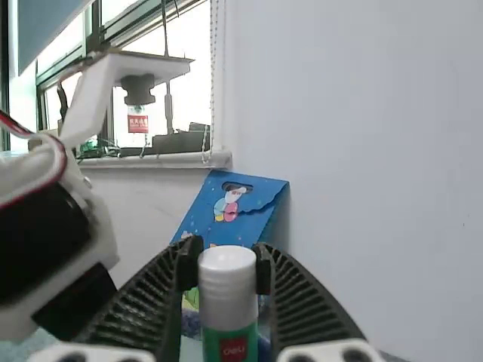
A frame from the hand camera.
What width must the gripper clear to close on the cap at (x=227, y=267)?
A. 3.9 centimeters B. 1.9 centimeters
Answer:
B
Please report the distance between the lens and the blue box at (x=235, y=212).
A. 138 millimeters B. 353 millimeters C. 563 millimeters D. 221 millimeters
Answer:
C
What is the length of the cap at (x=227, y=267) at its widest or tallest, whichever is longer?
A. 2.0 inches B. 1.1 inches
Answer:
B
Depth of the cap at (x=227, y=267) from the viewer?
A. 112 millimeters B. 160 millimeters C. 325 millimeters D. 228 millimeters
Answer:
A
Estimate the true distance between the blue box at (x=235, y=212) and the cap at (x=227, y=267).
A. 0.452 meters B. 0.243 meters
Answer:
A
